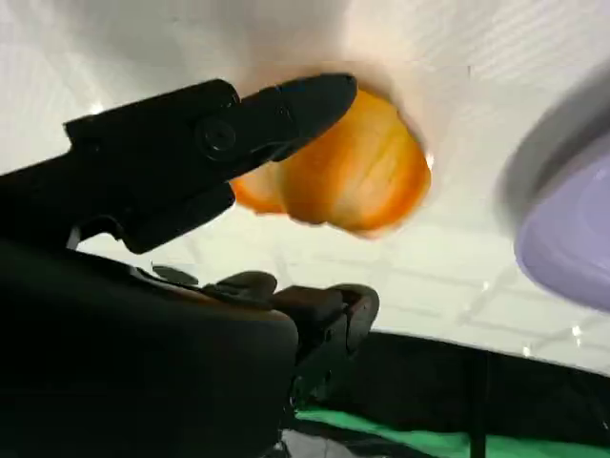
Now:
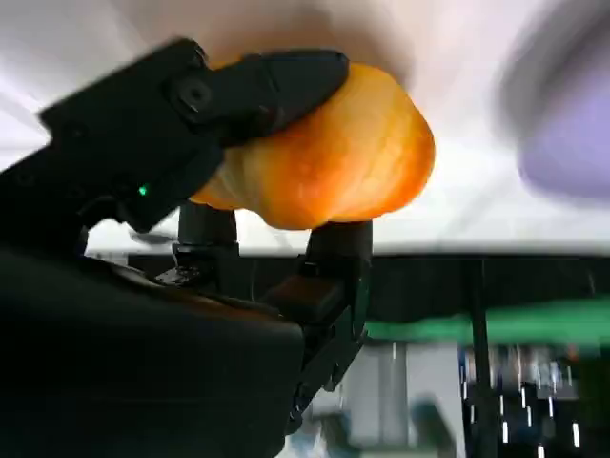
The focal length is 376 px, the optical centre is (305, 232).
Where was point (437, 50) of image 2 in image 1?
[450, 149]
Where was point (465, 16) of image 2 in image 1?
[473, 127]
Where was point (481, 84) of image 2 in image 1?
[486, 185]
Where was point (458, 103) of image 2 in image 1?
[466, 198]
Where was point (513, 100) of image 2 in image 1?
[512, 205]
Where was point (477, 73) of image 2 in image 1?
[482, 175]
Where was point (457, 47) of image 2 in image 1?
[467, 150]
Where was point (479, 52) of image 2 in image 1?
[484, 157]
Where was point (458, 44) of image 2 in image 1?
[468, 147]
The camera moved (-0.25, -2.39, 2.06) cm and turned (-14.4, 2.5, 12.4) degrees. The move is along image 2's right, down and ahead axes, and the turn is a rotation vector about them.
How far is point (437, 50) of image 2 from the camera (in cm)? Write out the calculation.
Same point in image 1: (450, 149)
Lens distortion: small
Without the rotation = (450, 149) rotated by (14.4, -2.5, -12.4) degrees = (412, 13)
Parallax in y = 13 - 50 = -37 px
Pixels from centre = 13 - 232 = -219 px
Depth = (focal length × move down - pixels from centre × move ahead) / parallax = (376 × (-2.39) - (-219) × 2.06) / (-37) = (-898.64 - (-451.14)) / (-37) = -447.5 / (-37) = 12.1 cm
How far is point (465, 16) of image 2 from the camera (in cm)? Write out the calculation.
Same point in image 1: (473, 127)
Lens distortion: small
Without the rotation = (473, 127) rotated by (14.4, -2.5, -12.4) degrees = (433, -19)
Parallax in y = -19 - 16 = -35 px
Pixels from centre = -19 - 232 = -251 px
Depth = (focal length × move down - pixels from centre × move ahead) / parallax = (376 × (-2.39) - (-251) × 2.06) / (-35) = (-898.64 - (-517.06)) / (-35) = -381.58 / (-35) = 10.9 cm
